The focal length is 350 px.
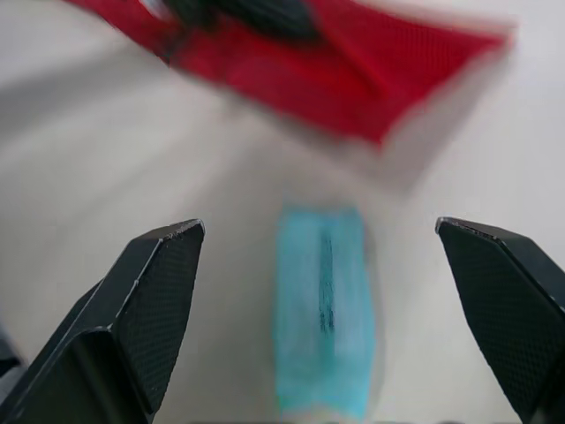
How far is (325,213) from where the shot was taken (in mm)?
209

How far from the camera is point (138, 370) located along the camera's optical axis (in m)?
0.061

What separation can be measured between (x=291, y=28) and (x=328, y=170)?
0.300 feet

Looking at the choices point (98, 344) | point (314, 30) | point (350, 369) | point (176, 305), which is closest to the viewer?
point (98, 344)

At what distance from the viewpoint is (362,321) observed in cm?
16.0

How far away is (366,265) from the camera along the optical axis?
0.190 m

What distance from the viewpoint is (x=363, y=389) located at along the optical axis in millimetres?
158

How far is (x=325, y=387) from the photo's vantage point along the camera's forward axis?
0.157 m

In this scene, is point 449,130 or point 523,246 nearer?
point 523,246

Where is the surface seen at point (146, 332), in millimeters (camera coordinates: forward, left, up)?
(64, 26, -23)

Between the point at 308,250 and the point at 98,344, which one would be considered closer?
the point at 98,344

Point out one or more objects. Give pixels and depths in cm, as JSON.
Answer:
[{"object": "packet", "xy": [322, 309], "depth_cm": 16.2}]

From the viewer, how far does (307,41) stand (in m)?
0.223

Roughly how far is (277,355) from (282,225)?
3.02 inches

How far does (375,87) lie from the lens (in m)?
0.226

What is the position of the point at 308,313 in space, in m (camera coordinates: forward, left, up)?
(0.162, -0.011, -0.048)

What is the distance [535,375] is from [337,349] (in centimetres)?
10.2

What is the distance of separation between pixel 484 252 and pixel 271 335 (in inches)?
4.82
